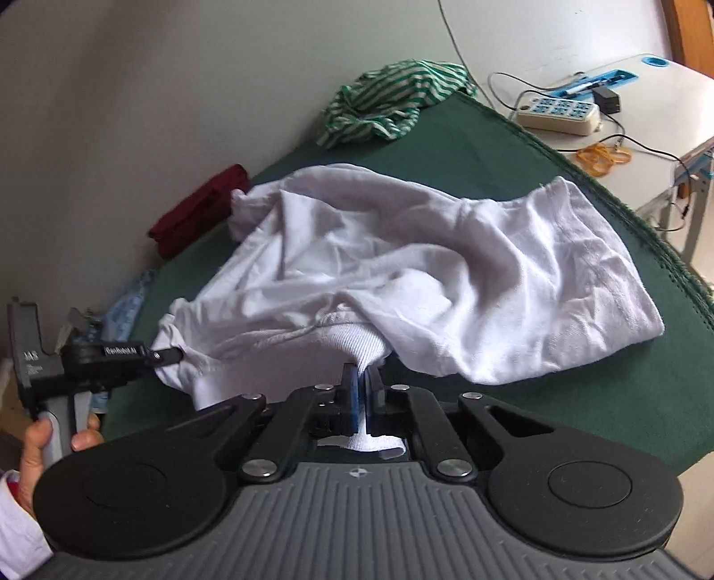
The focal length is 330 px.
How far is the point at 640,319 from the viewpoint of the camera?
13.4 cm

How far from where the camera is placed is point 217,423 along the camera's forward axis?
7.5cm

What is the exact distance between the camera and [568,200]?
0.638 feet

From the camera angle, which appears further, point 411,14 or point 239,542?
point 411,14

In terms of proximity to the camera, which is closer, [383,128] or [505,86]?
[383,128]

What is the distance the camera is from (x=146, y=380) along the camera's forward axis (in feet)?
1.38

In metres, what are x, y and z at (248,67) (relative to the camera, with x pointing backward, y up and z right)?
(-0.588, 0.504, -0.244)

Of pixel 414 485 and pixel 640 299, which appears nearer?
pixel 414 485

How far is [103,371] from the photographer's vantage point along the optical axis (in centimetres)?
21.3

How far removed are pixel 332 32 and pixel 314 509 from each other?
791mm

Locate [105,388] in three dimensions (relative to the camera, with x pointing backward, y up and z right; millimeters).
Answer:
(-230, -90, -233)

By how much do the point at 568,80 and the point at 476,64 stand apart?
0.863ft

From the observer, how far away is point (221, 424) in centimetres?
7.2

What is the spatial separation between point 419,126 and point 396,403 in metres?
0.48

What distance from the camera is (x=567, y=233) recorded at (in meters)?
0.18

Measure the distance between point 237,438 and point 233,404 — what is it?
0.02 metres

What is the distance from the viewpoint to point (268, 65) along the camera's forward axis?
1.949 ft
